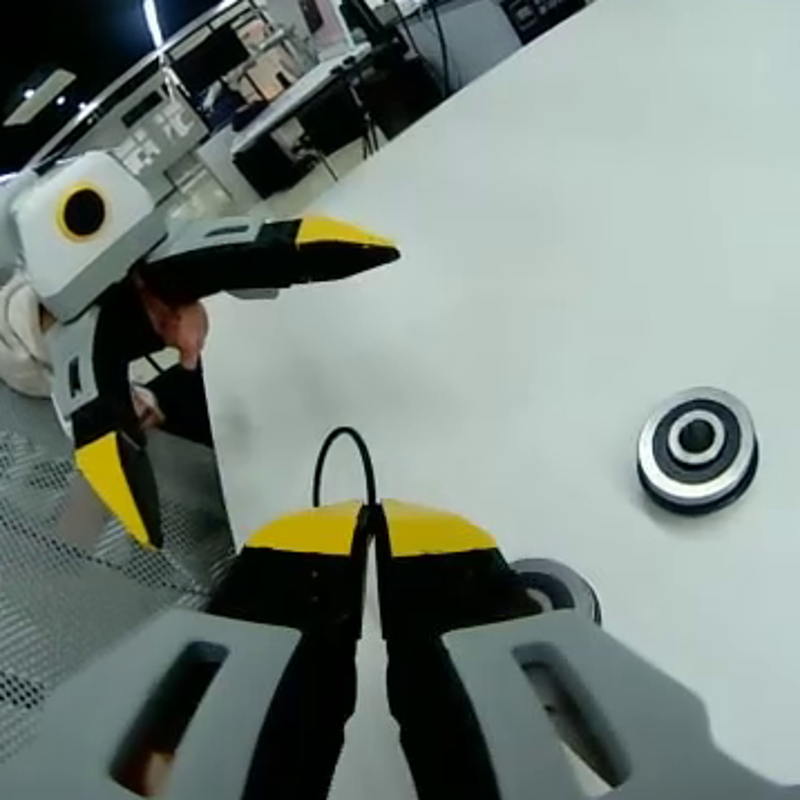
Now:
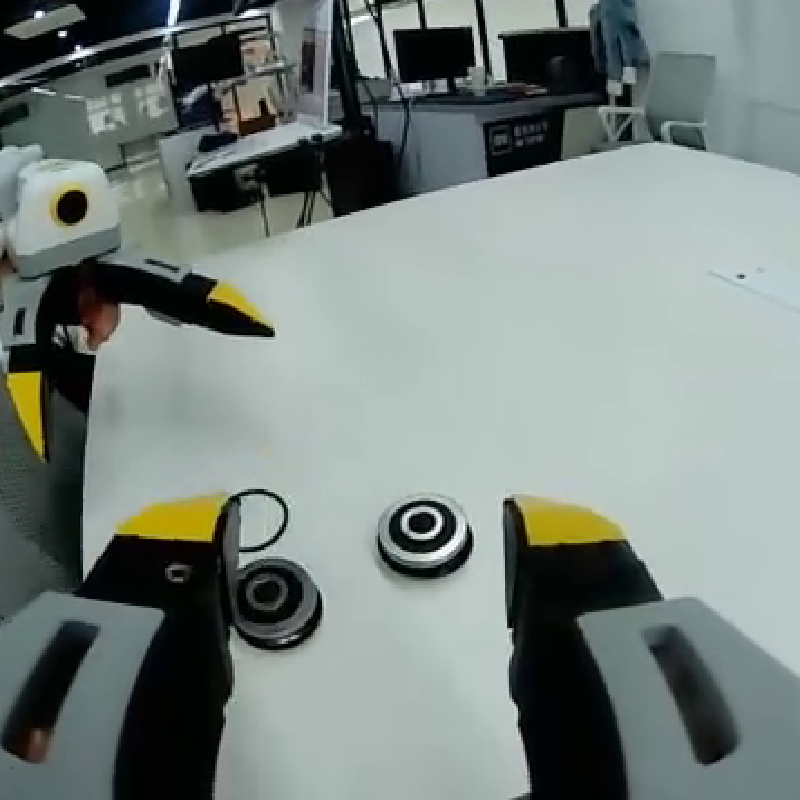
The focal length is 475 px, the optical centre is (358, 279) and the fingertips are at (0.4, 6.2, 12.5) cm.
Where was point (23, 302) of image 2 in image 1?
[73, 351]
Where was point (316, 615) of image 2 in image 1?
[596, 617]
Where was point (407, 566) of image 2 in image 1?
[690, 504]
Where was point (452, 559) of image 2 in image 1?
[742, 480]
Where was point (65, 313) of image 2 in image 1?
[139, 342]
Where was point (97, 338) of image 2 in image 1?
[191, 353]
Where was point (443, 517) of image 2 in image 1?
[722, 421]
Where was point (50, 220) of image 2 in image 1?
[64, 240]
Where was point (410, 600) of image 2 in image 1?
[702, 547]
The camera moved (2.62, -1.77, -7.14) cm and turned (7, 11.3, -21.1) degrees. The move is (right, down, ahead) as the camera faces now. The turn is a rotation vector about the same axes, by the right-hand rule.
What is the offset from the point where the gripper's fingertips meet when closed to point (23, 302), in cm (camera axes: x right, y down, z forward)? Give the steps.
Match in image 1: (73, 351)
Lens distortion: too large to triangulate
Depth ≈ 22.9 cm
Right of the camera ≈ -19.7 cm
Down from the camera ≈ 1.4 cm
Offset = (right, down, depth) - fingertips = (-19.7, 1.4, 22.9) - (0.4, 6.2, 12.5) = (-20.1, -4.8, 10.4) cm
Would the fingertips close on that exact spot? no
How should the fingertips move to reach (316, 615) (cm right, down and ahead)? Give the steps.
Match in image 1: (596, 617)
Lens distortion: too large to triangulate
Depth ≈ 16.6 cm
Right of the camera ≈ -1.8 cm
Down from the camera ≈ 14.5 cm
Offset = (right, down, depth) - fingertips = (-1.8, 14.5, 16.6) - (0.4, 6.2, 12.5) = (-2.2, 8.3, 4.1) cm
Would the fingertips close on that exact spot? no
